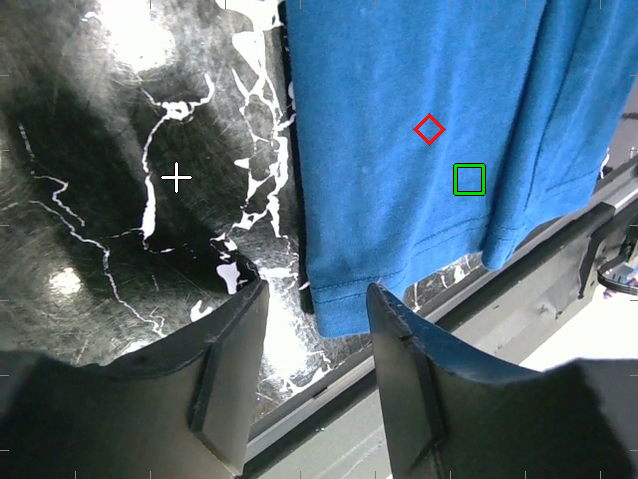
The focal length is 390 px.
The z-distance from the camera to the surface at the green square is 18.3 cm.
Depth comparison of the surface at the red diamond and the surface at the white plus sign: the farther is the surface at the red diamond.
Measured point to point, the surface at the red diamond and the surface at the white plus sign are 9.5 cm apart.
